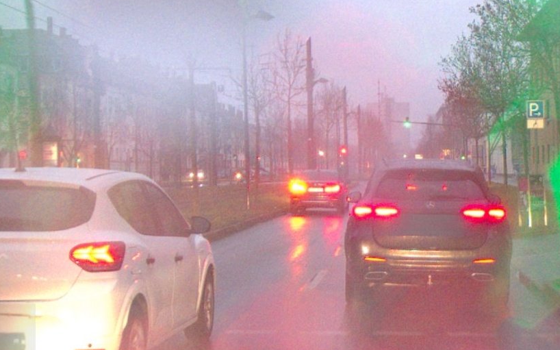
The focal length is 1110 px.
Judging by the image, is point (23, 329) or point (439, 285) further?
point (439, 285)

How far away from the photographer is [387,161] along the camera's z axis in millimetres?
11504

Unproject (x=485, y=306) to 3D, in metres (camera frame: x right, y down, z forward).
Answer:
(2.12, 1.30, 11.28)

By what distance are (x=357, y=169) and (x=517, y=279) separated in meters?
1.99

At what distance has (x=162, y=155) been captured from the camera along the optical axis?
6.86 metres

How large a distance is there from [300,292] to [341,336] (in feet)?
1.93

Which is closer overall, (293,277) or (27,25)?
(293,277)

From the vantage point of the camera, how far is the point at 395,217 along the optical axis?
37.5 feet

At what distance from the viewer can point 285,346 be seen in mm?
9430

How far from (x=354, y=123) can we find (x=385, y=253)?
1320 mm

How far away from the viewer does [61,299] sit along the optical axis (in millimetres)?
6634

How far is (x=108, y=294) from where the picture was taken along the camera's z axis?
6822 millimetres

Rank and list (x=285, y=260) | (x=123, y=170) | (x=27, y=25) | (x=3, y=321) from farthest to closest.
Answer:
(x=27, y=25), (x=285, y=260), (x=123, y=170), (x=3, y=321)

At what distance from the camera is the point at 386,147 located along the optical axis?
11.5m

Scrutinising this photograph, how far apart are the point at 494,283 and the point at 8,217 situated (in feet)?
19.5

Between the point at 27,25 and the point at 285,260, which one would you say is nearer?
the point at 285,260

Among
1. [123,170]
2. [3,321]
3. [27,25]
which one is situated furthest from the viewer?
[27,25]

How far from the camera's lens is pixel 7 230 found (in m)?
6.67

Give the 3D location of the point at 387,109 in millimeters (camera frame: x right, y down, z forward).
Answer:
(1111, -649, 11433)

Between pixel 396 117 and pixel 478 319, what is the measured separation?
218 centimetres

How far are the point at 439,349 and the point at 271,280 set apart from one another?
1862 mm

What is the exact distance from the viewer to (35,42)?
58.1 feet

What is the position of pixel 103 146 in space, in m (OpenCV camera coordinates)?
(-1.06, -0.16, 6.96)
